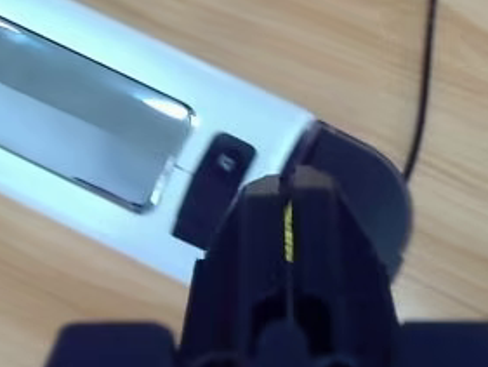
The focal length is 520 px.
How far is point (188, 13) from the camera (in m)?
0.437
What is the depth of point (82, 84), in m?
0.217
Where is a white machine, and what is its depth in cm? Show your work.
Location: (16, 86)
Edges: (68, 225), (154, 41)
Apparent size = sqrt((154 - 68)^2 + (225 - 41)^2) = 203 px
Actual size ≈ 9.1 cm
Depth = focal length * actual size / apparent size = 520 * 9.1 / 203 = 23.3 cm
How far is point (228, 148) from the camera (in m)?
0.212
